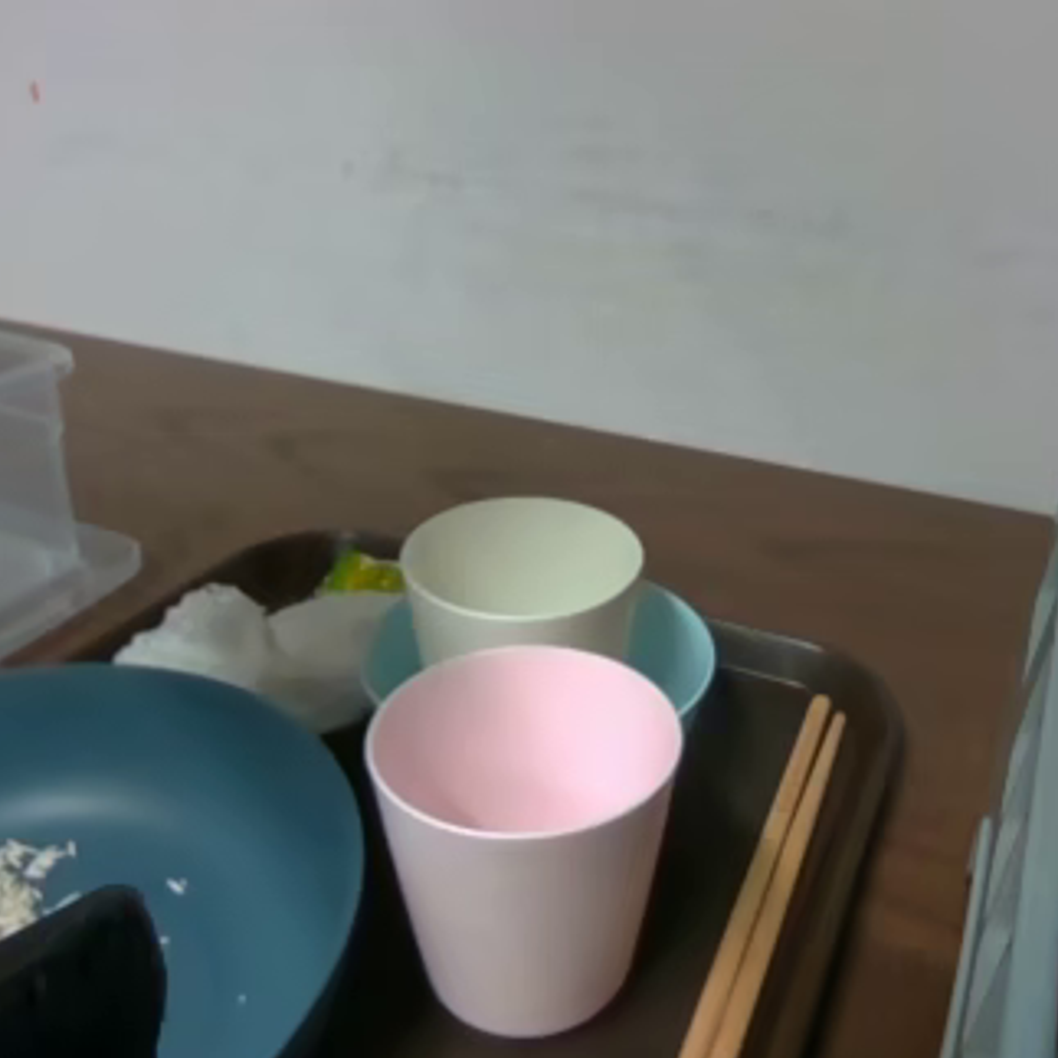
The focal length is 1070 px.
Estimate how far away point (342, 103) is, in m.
0.64
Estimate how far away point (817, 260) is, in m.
0.58
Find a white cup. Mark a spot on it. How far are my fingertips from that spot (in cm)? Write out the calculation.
Where the fingertips would meet: at (662, 975), depth ≈ 9.5 cm
White cup: at (525, 568), depth ≈ 35.8 cm
Forward = object depth - fingertip depth = 35.8 - 9.5 = 26.3 cm
Right of the fingertips ≈ -4.6 cm
Down from the fingertips ≈ -4.0 cm
Distance = √(forward² + right² + down²) = √(26.3² + (-4.6)² + (-4.0)²) = 27.0 cm
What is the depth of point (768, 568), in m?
0.53
